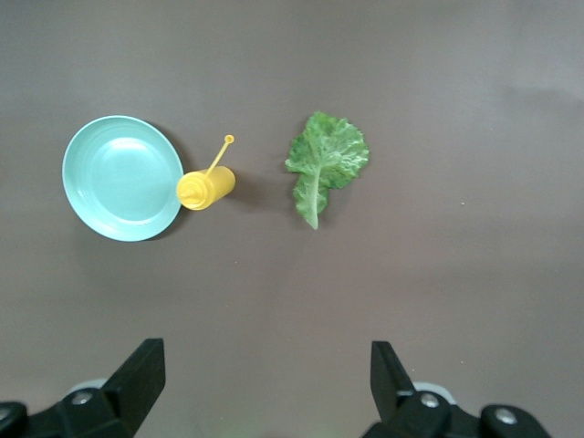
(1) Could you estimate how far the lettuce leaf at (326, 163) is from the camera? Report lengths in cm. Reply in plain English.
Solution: Measured from the camera, the lettuce leaf at (326, 163) is 53.7 centimeters away.
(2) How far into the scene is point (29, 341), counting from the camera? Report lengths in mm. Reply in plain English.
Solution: The z-distance from the camera to point (29, 341) is 655 millimeters.
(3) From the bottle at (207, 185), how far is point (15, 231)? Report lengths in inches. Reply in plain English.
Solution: The distance separating the bottle at (207, 185) and point (15, 231) is roughly 16.8 inches.
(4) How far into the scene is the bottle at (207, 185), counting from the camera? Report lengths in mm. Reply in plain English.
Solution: The bottle at (207, 185) appears at a camera distance of 431 millimeters.
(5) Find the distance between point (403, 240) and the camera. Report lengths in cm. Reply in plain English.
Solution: Measured from the camera, point (403, 240) is 57.6 centimeters away.
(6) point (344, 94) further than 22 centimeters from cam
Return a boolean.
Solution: true
